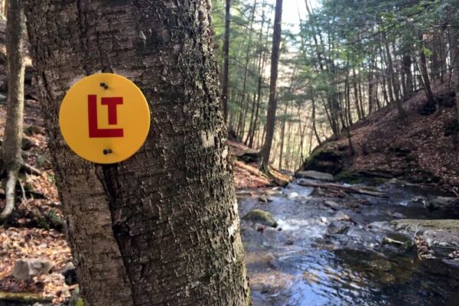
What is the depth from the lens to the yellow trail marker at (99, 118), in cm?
81.8
